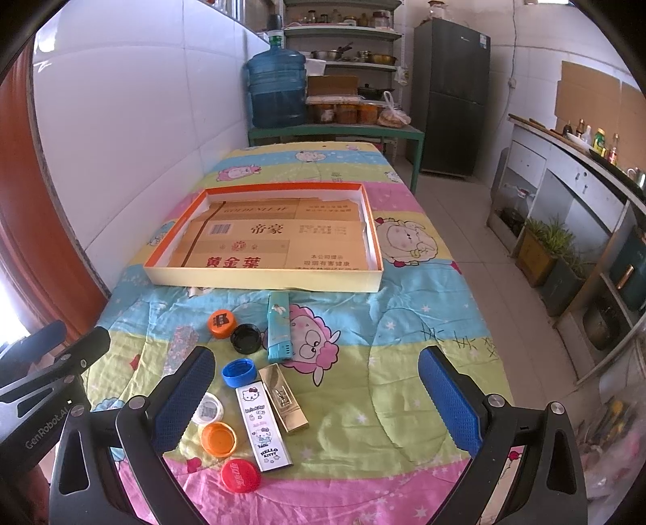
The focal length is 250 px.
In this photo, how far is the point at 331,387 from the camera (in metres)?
0.200

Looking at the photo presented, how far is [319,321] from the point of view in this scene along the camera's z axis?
0.818 ft

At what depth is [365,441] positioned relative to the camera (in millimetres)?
163

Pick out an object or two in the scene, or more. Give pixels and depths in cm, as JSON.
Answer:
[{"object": "empty tray", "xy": [263, 280], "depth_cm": 26.9}]

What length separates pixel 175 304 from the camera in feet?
0.874

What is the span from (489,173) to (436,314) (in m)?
2.256

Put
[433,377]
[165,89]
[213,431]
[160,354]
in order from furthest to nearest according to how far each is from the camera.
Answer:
[165,89]
[160,354]
[213,431]
[433,377]

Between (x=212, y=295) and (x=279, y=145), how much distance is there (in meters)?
0.661

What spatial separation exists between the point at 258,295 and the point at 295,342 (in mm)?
74

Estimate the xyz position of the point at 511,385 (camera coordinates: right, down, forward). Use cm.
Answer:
(69.5, 39.2, 63.2)

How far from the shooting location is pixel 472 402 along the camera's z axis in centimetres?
6.2

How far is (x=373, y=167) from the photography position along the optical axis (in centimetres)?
57.7

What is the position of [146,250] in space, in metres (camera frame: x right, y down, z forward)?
(-0.290, -0.044, 0.347)

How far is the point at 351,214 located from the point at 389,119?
2.904 feet

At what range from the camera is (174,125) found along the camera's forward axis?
1.375 feet

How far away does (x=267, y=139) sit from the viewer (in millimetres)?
1044

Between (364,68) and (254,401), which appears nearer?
(254,401)

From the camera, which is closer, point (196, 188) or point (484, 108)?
point (196, 188)
